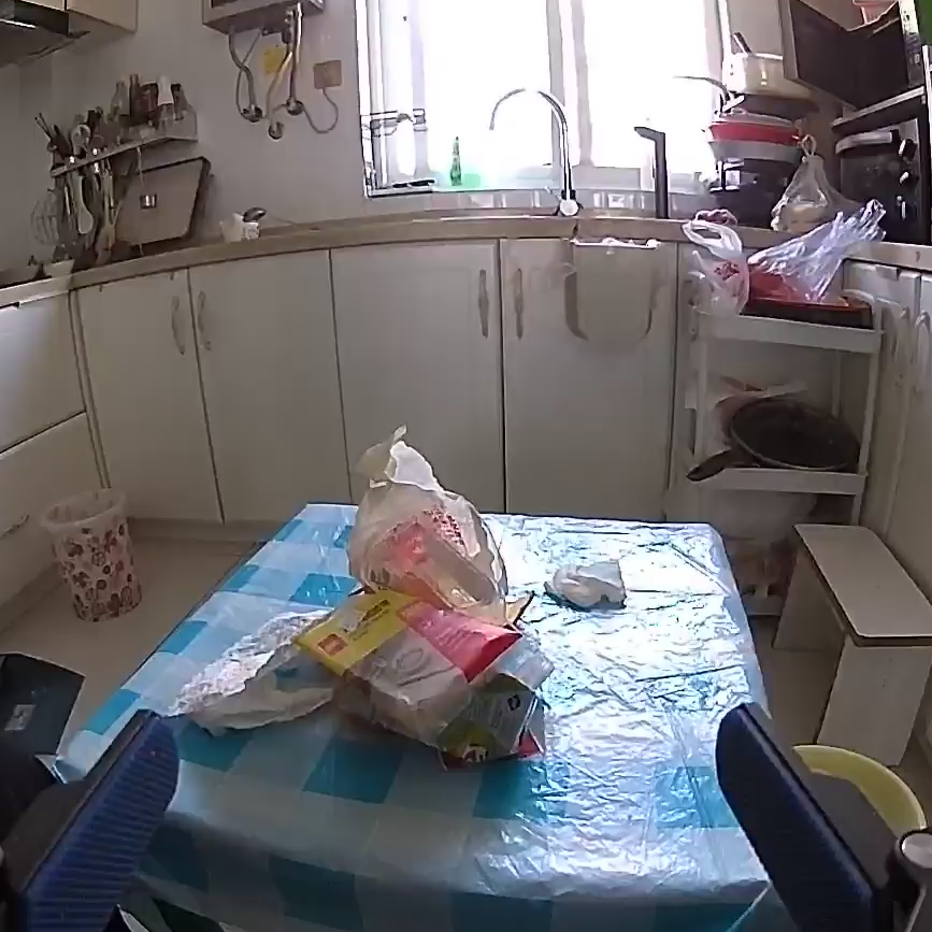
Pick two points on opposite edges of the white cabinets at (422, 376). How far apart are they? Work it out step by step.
Physical size: about 35.8 cm
Edges: (340, 379), (500, 374)
Size in pixels = sqrt((500 - 340)^2 + (379 - 374)^2) = 160 px
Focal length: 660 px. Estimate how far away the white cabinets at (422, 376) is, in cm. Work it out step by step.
Depth = focal length * physical size / size in pixels = 660 * 35.8 / 160 = 147.7 cm
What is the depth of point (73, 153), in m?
1.63
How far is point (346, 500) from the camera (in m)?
1.58
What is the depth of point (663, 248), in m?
1.12
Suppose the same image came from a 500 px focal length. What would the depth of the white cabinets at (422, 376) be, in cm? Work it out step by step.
Depth = focal length * physical size / size in pixels = 500 * 35.8 / 160 = 111.9 cm
